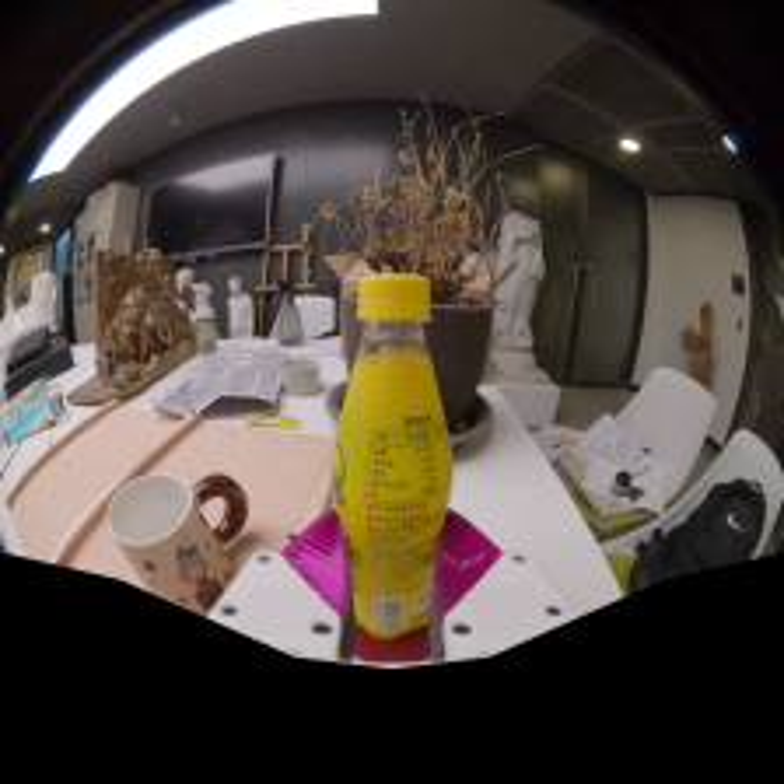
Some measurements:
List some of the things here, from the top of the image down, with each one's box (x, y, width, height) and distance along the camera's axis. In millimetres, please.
1. black television: [144, 154, 132, 105]; 2012 mm
2. white statue: [490, 210, 60, 175]; 1901 mm
3. white statue: [228, 276, 24, 64]; 2166 mm
4. white chair: [294, 294, 42, 46]; 1735 mm
5. dark gray plant pot: [343, 298, 151, 129]; 380 mm
6. mug with brown handle: [108, 476, 140, 140]; 187 mm

